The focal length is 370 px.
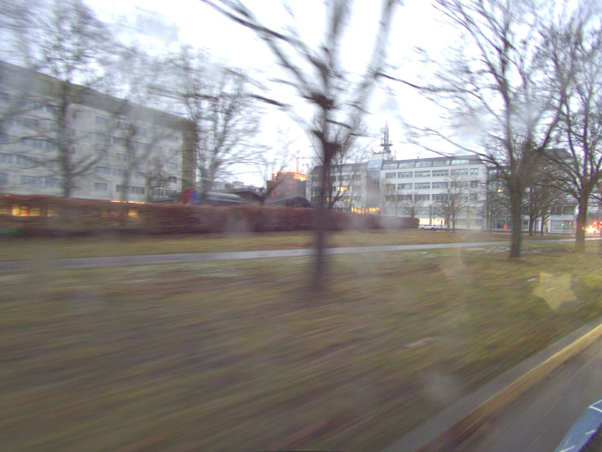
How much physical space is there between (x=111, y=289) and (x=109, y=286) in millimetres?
243

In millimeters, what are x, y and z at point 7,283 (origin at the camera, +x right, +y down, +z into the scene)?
(-5448, 1033, 6964)

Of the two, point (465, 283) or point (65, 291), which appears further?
point (465, 283)

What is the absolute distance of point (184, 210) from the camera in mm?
22659

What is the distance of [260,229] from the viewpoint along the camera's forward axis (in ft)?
99.1

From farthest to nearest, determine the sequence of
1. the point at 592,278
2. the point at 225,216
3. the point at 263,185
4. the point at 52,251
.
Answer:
the point at 263,185 > the point at 225,216 > the point at 52,251 > the point at 592,278

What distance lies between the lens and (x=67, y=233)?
17931 millimetres

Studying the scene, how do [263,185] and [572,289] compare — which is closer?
[572,289]

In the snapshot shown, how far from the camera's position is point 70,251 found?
39.3 ft

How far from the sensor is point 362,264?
38.1ft

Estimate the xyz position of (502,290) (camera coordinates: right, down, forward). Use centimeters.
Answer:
(416, 127, 772)

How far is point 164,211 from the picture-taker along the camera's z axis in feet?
71.3

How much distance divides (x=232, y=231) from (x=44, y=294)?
20.7m

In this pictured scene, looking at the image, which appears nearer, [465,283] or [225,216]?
[465,283]

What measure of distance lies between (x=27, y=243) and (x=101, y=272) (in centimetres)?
928

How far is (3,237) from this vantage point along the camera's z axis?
15594 millimetres

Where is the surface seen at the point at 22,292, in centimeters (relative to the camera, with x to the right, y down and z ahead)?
(-481, 110, 647)

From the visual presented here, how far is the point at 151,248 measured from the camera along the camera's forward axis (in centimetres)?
1382

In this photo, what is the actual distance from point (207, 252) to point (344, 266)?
5.49 m

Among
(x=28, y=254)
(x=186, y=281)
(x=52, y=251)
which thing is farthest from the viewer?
(x=52, y=251)

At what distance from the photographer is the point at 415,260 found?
13139mm

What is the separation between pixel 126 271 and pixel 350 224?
36.7 m

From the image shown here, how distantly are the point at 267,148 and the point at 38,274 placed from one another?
70.5ft
